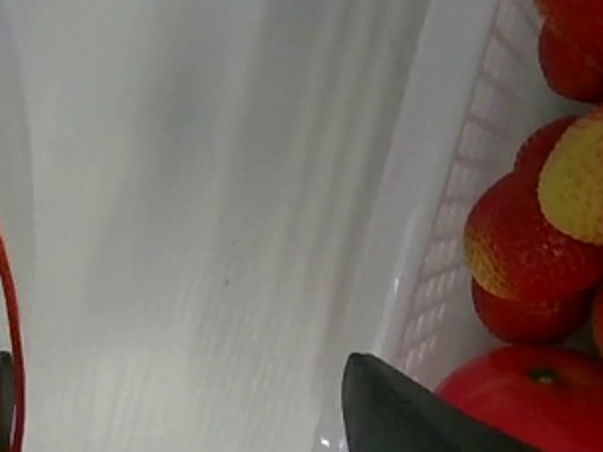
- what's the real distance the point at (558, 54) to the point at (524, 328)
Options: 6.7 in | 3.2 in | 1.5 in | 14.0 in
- 3.2 in
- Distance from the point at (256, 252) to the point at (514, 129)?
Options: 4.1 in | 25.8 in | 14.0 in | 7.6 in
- 4.1 in
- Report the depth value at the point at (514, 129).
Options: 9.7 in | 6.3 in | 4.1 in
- 9.7 in
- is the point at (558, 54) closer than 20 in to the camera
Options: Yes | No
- Yes
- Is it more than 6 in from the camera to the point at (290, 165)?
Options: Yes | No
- Yes
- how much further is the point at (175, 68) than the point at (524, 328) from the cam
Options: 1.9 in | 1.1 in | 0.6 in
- 1.9 in
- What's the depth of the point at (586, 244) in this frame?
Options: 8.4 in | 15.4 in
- 8.4 in
